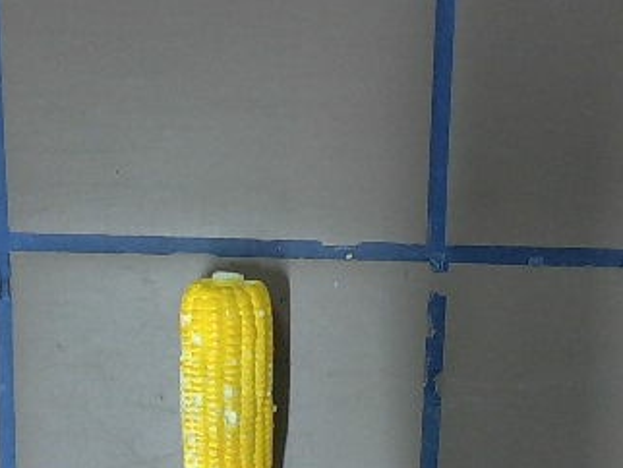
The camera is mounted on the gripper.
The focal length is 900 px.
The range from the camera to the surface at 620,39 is 46 cm.
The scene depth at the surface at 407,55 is 47 cm.
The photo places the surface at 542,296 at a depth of 48 cm.
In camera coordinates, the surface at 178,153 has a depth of 48 cm.
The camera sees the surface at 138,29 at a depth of 47 cm.
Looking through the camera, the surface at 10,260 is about 49 cm away.
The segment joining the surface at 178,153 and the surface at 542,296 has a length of 21 cm.
